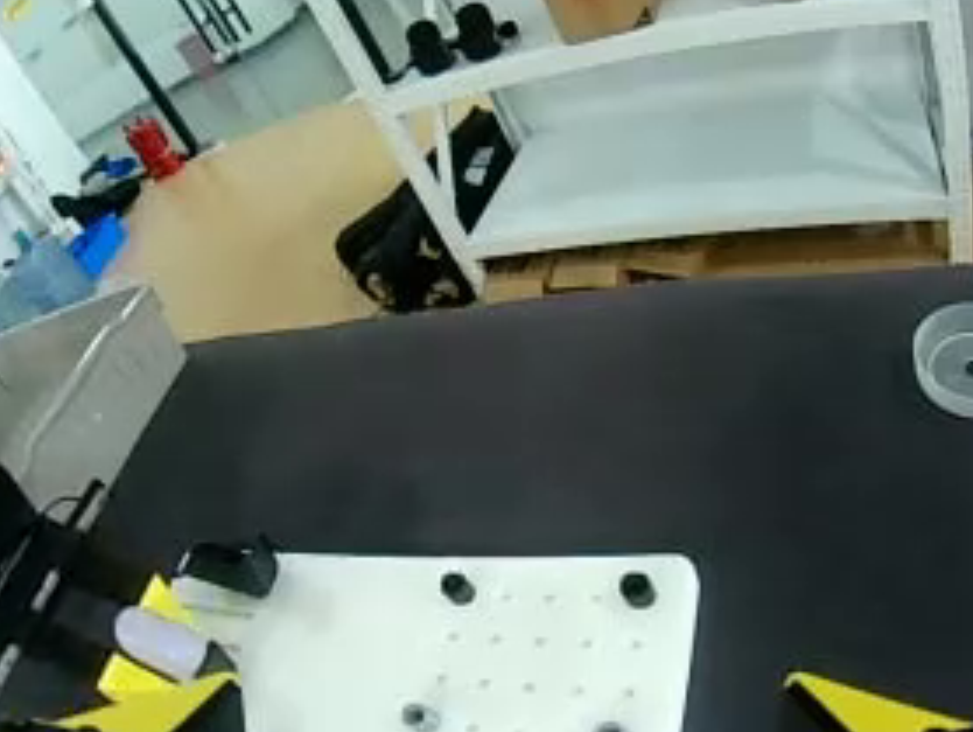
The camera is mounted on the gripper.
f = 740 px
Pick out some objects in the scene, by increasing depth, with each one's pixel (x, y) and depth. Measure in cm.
1. white metal shelf: [768, 159], 151.3 cm
2. cardboard box: [596, 267], 166.5 cm
3. cardboard box: [509, 281], 176.6 cm
4. black backpack: [393, 250], 179.9 cm

